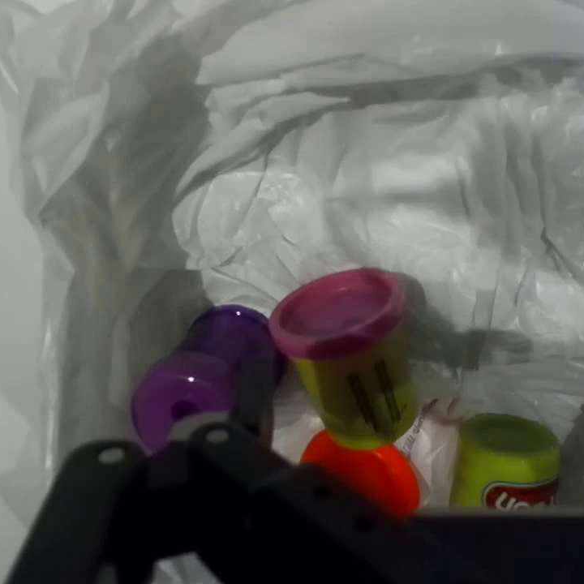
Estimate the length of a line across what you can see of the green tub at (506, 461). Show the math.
Physical span ≈ 3.8 cm
Edge pixels: (455, 458), (560, 465)
Apparent span = sqrt((560 - 455)^2 + (465 - 458)^2) = 105 px
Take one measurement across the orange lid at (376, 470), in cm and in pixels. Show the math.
Physical span ≈ 4.9 cm
Edge pixels: (314, 435), (419, 494)
Apparent span = sqrt((419 - 314)^2 + (494 - 435)^2) = 120 px
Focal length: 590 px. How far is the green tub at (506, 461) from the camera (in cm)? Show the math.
Distance = focal length * physical span / apparent span = 590 * 3.8 / 105 = 21.4 cm
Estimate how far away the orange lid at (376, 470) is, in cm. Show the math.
Distance = focal length * physical span / apparent span = 590 * 4.9 / 120 = 24.1 cm
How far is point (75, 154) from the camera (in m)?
0.18
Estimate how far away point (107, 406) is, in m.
0.21
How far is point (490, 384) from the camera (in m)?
0.24
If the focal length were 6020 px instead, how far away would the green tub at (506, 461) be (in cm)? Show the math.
Distance = focal length * physical span / apparent span = 6020 * 3.8 / 105 = 217.9 cm
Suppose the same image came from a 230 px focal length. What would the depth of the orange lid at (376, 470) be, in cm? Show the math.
Distance = focal length * physical span / apparent span = 230 * 4.9 / 120 = 9.4 cm
